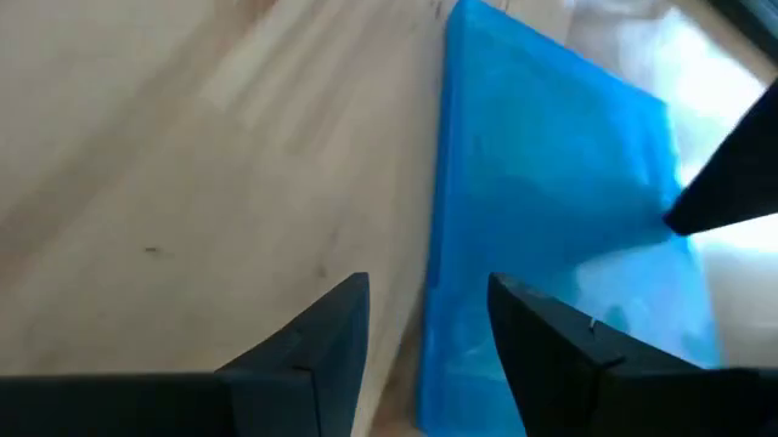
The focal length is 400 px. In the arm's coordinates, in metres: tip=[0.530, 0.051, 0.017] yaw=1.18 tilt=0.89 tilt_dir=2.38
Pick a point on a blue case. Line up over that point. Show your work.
Blue case: at (557, 189)
Going straight down, the gripper lands at: (408, 300)
Error right in the image ~ 0.067 m
Error up in the image ~ 0.053 m
Image right, in the arm's axes = (cos(yaw), sin(yaw)) = (cos(1.18), sin(1.18)) = (0.381, 0.925)
Image up, in the arm's axes = (-sin(yaw), cos(yaw)) = (-0.925, 0.381)
Move = error right * image right + error up * image up = 0.067 * (0.381, 0.925) + 0.053 * (-0.925, 0.381) = (-0.023, 0.082) m
Goal = tip + move = (0.530, 0.051) + (-0.023, 0.082) = (0.507, 0.133) m
Length of the move = sqrt((-0.023)**2 + 0.082**2) = 0.085 m
Lined up to begin with (within 0.02 m)? 0.085 >= 0.02, so no
